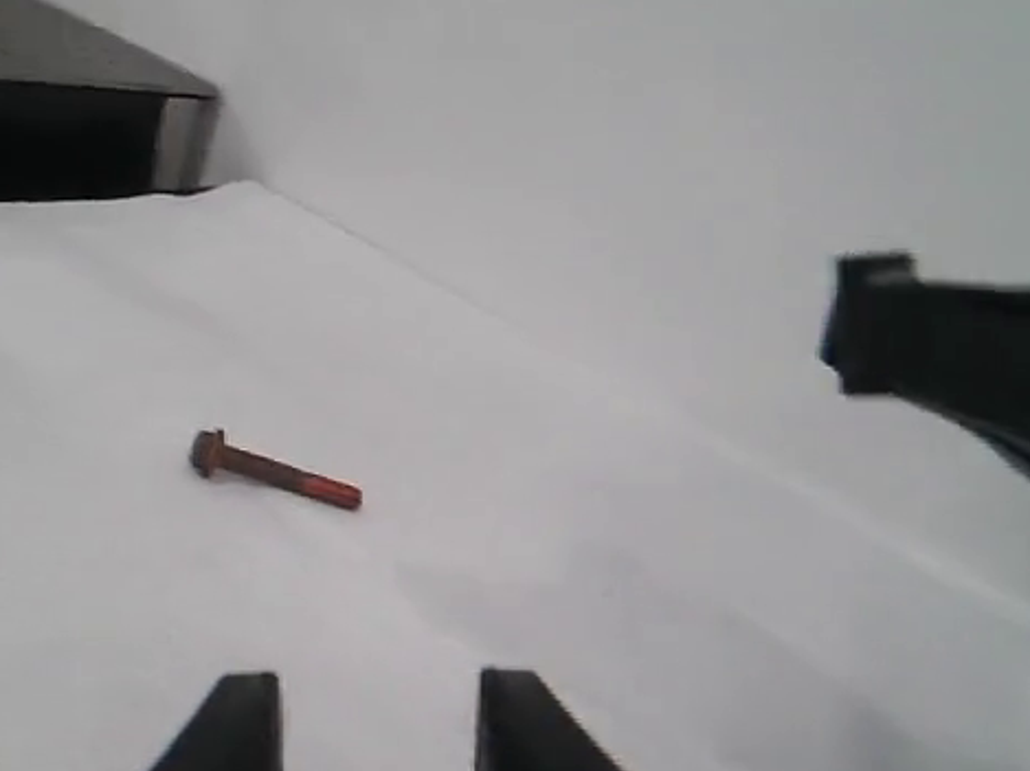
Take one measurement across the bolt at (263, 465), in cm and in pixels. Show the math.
Physical size ≈ 7.1 cm
Edge pixels: (192, 449), (359, 487)
Apparent size = √((359 - 192)² + (487 - 449)²) = 171 px
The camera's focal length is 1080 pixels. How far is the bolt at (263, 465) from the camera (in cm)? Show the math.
Depth = focal length × physical size / apparent size = 1080 × 7.1 / 171 = 44.8 cm
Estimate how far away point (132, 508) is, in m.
0.390
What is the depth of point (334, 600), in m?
0.384
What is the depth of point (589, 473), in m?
0.576
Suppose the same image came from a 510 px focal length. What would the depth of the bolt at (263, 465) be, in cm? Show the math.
Depth = focal length × physical size / apparent size = 510 × 7.1 / 171 = 21.2 cm
